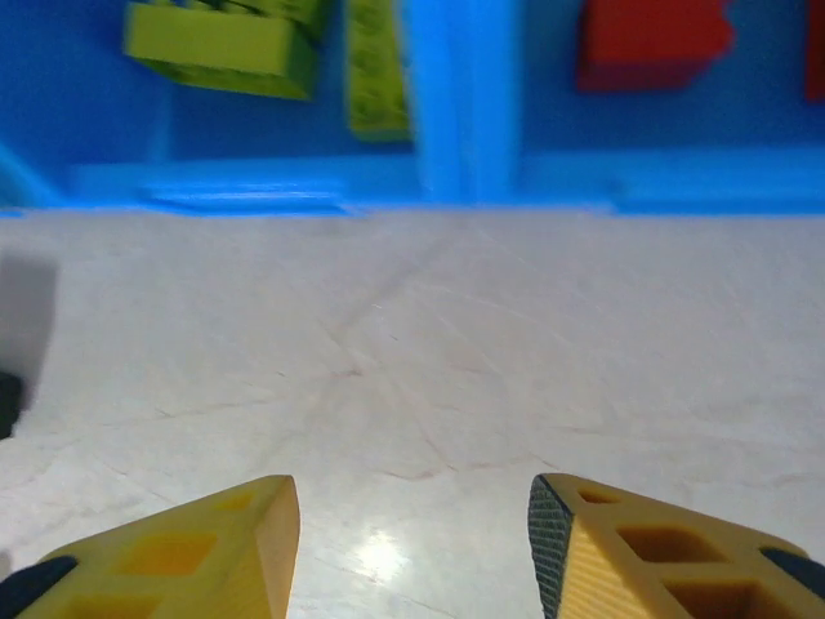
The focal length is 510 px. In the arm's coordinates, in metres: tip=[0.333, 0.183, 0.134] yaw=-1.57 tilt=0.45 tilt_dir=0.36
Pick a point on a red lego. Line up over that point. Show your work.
Red lego: at (645, 39)
Going straight down, the gripper lands at: (461, 383)
Offset right in the image: about 0.060 m
Offset up in the image: about 0.117 m
Image right, in the arm's axes = (cos(yaw), sin(yaw)) = (cos(-1.57), sin(-1.57)) = (0.001, -1.000)
Image up, in the arm's axes = (-sin(yaw), cos(yaw)) = (1.000, 0.001)
Move = offset right * image right + offset up * image up = 0.060 * (0.001, -1.000) + 0.117 * (1.000, 0.001) = (0.117, -0.060) m
Goal = tip + move = (0.333, 0.183) + (0.117, -0.060) = (0.450, 0.123) m
Distance to move = sqrt(0.117^2 + (-0.060)^2) = 0.131 m
Lined up to begin with (within 0.02 m)? 0.131 >= 0.02, so no
